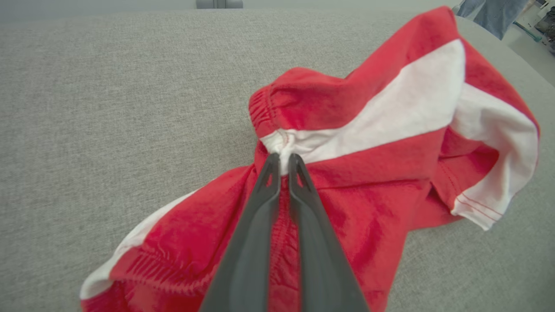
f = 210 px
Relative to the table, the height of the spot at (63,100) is 0.0 cm.
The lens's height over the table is 13.5 cm.
